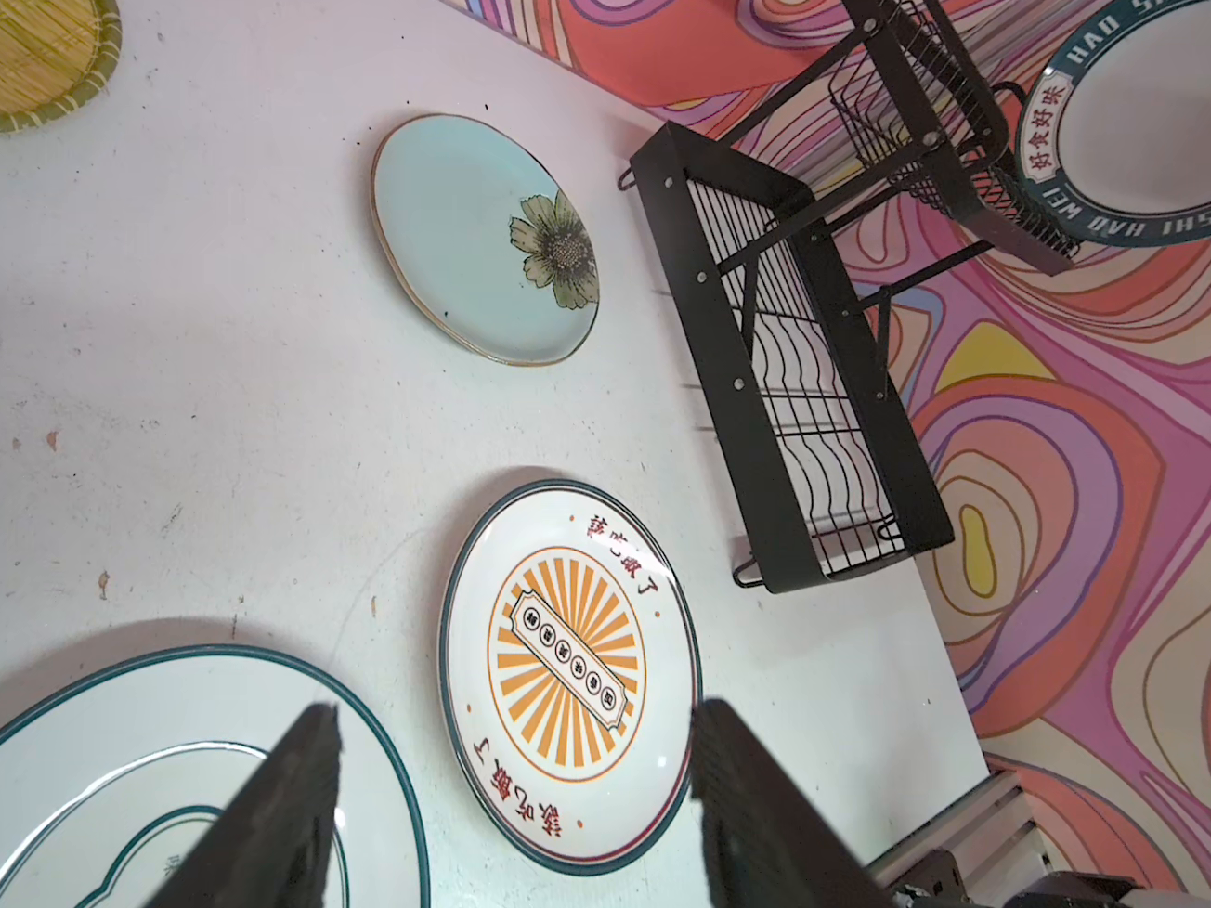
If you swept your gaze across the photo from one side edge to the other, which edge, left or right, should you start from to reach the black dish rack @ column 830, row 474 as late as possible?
left
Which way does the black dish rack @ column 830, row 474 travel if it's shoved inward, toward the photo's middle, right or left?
left
